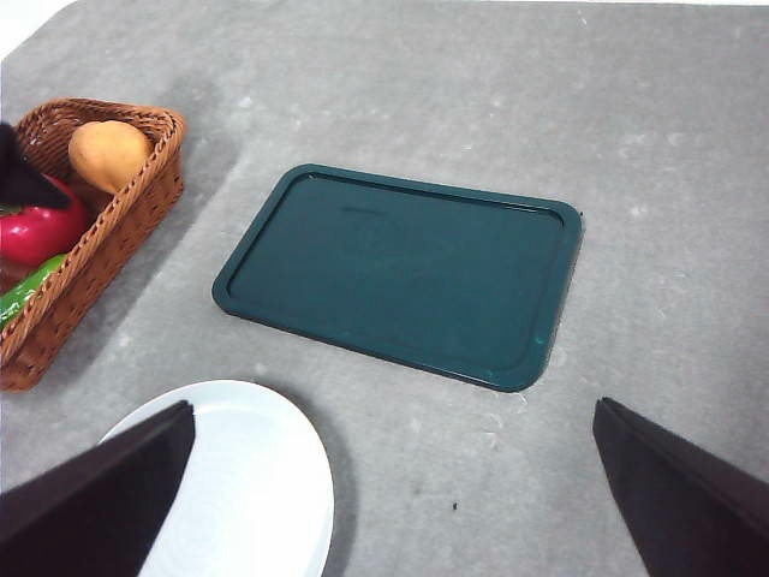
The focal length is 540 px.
The gap from the gripper tips to the green vegetable @ x=30, y=290 is around 427 mm.
